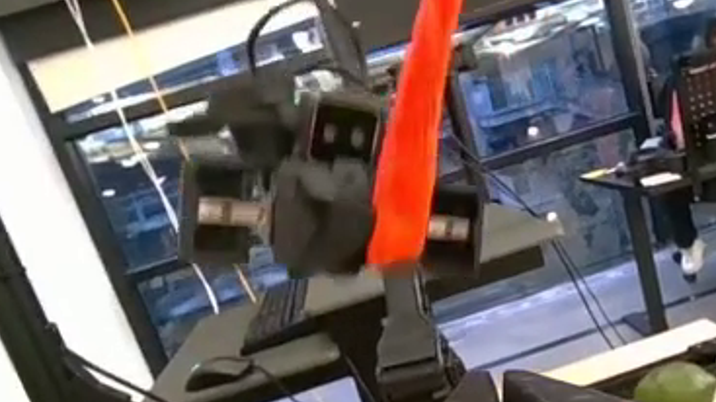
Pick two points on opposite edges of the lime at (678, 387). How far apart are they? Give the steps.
Physical size ≈ 7.0 cm
Edge pixels: (644, 376), (712, 399)
Size in pixels = √((712 − 644)² + (399 − 376)²) = 72 px
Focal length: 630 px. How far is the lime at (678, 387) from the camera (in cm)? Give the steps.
Depth = focal length × physical size / size in pixels = 630 × 7.0 / 72 = 61.2 cm
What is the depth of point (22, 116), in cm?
326.5
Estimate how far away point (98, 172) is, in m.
3.423
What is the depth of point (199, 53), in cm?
335.6
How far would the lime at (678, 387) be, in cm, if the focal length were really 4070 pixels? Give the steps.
Depth = focal length × physical size / size in pixels = 4070 × 7.0 / 72 = 395.7 cm
